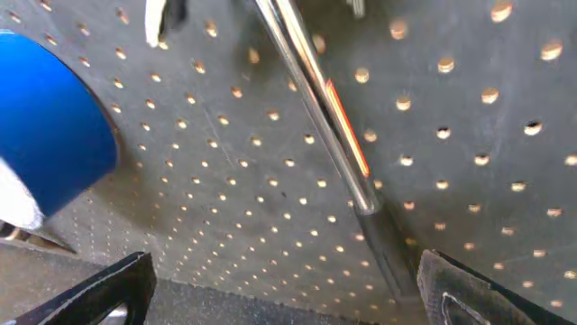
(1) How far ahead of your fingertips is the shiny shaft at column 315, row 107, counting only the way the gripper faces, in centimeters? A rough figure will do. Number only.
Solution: 4
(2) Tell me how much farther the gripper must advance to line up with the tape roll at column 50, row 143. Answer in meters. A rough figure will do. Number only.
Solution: 0.05
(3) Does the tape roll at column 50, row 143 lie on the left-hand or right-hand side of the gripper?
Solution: left
